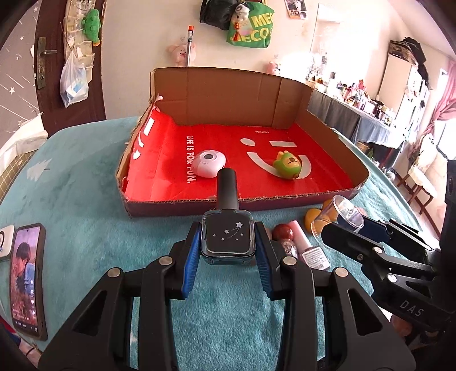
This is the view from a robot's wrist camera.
**Assuming the axes x right, y down, z forward, what is the location of the white round gadget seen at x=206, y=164 in centimetres relative to the camera?**
-2.8, -2.6, 24.9

**Estimate the offset from the camera to the green toy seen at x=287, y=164 in centimetres, expressed along x right, y down, z forward.**
9.7, -2.9, 26.7

